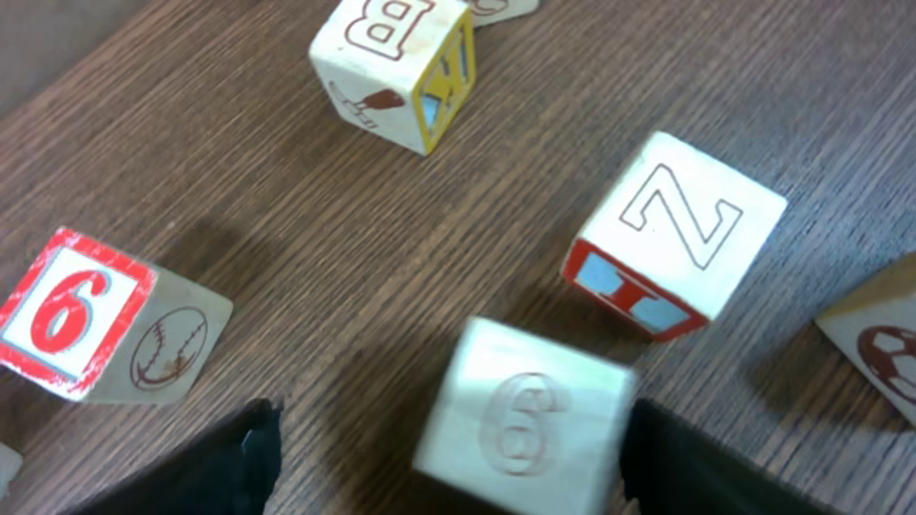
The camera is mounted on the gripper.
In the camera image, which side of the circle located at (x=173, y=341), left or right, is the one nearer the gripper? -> Right.
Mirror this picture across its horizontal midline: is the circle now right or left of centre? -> Left.
